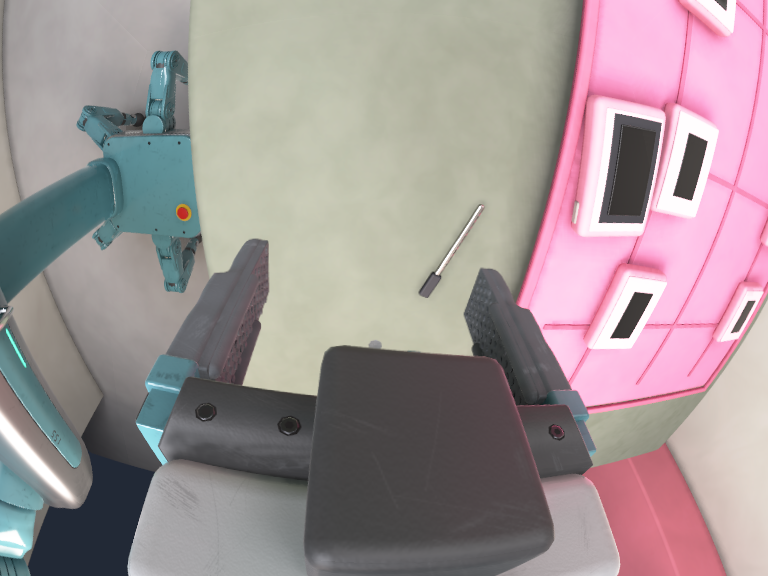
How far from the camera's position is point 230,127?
1.012ft

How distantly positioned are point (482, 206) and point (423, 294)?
0.13 m

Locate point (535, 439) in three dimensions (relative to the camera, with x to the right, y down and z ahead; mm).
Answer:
(35, 35, 70)

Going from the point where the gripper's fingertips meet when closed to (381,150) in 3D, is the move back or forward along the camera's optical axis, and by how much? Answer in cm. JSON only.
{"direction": "forward", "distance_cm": 17.5}

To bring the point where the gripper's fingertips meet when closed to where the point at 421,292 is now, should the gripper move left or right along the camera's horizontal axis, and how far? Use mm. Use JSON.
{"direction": "right", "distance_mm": 50}

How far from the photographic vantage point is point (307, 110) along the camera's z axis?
0.31 m

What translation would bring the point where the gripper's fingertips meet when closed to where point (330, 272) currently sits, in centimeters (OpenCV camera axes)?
(-5.8, -1.4, 25.0)

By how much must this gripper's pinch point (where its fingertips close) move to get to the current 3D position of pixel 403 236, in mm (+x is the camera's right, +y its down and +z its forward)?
(27, -53, 229)

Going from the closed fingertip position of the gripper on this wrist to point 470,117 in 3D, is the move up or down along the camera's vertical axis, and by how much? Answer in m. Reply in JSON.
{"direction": "up", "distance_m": 0.167}

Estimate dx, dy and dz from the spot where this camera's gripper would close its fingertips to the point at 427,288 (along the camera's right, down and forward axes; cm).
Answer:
(5.7, 0.5, 25.9)

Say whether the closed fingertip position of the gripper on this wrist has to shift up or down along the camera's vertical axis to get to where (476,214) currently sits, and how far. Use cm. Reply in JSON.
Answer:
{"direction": "up", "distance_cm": 7.6}

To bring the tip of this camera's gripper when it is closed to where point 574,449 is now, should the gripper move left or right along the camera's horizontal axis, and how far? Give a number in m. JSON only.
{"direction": "right", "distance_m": 0.050}

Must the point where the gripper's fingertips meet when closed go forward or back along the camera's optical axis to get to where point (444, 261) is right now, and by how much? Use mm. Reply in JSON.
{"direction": "forward", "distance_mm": 242}

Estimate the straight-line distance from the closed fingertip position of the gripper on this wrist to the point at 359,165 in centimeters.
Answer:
22.0

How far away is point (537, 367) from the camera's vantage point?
4.11 inches

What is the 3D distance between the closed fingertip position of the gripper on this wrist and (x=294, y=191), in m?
0.23

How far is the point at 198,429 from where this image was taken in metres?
0.06

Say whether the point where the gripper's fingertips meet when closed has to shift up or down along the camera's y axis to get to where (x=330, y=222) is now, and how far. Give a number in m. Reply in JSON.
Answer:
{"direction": "up", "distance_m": 0.067}
